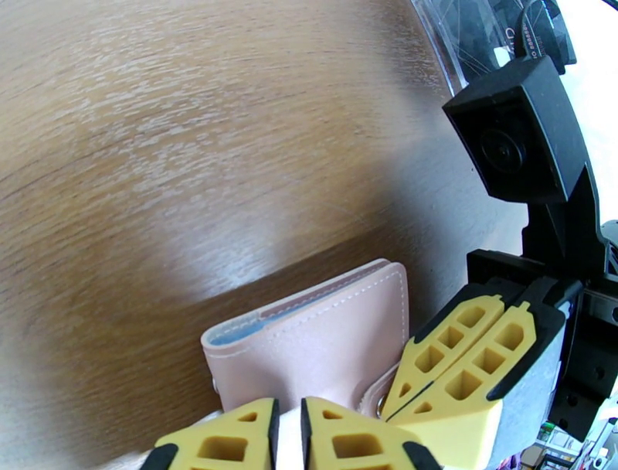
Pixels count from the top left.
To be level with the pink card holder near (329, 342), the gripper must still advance 1.2 centimetres.
